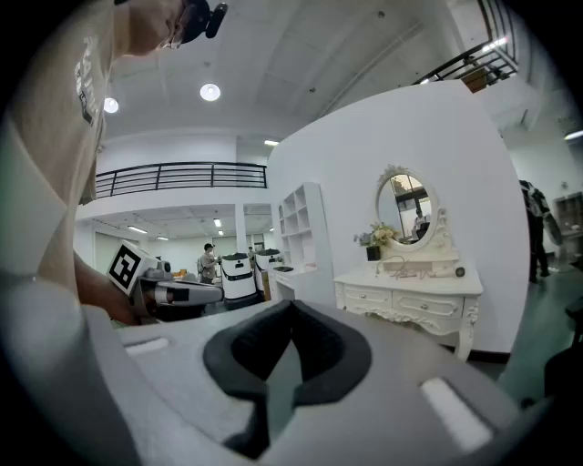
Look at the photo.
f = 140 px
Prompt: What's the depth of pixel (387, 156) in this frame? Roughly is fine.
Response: Approx. 1.0 m.

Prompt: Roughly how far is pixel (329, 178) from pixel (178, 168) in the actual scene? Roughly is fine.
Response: Approx. 4.1 m.

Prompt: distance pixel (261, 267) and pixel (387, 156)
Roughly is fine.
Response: Approx. 2.7 m.

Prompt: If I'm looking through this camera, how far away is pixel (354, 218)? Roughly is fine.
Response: Approx. 1.4 m.

